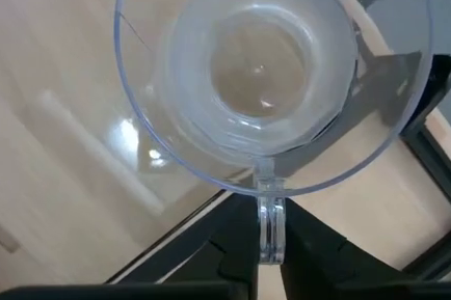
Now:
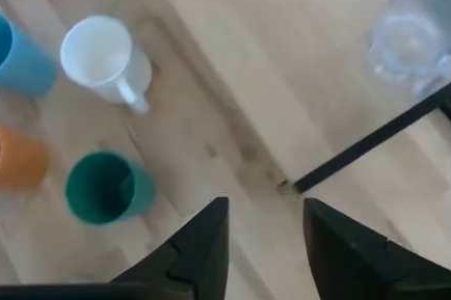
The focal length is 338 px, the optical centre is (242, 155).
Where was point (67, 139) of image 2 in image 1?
out of view
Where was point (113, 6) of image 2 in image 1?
out of view
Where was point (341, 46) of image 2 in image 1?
[122, 35]
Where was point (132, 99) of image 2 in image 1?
out of view
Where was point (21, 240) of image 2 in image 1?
out of view
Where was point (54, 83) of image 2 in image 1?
out of view
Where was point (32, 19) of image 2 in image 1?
out of view
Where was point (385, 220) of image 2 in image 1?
hidden
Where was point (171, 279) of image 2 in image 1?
on the gripper
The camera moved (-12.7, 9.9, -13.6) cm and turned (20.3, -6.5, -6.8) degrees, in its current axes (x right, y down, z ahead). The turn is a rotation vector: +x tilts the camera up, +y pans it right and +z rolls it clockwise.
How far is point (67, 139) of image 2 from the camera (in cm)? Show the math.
In image 1: out of view, so can't triangulate
Estimated depth ≈ 46.6 cm
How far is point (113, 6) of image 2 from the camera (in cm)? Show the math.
In image 1: out of view, so can't triangulate
Estimated depth ≈ 49.3 cm
